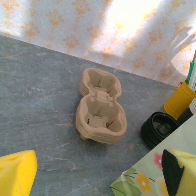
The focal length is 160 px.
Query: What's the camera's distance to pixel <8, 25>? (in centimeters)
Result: 52.9
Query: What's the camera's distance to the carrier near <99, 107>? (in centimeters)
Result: 37.5
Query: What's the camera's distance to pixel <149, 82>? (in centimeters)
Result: 66.8
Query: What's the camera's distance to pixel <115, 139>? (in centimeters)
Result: 31.6
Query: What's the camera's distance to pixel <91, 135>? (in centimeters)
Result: 30.5
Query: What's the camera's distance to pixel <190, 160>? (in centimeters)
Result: 7.4
